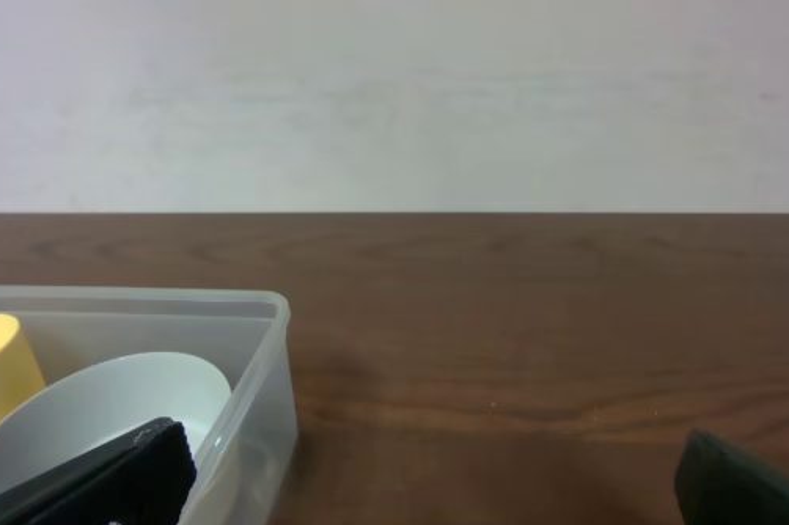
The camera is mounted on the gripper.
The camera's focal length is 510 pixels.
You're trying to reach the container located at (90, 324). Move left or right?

left

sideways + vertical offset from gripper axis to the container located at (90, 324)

left: 19.8 cm / down: 7.5 cm

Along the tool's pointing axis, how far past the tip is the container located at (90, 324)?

about 18.5 cm

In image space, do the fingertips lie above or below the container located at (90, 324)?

below

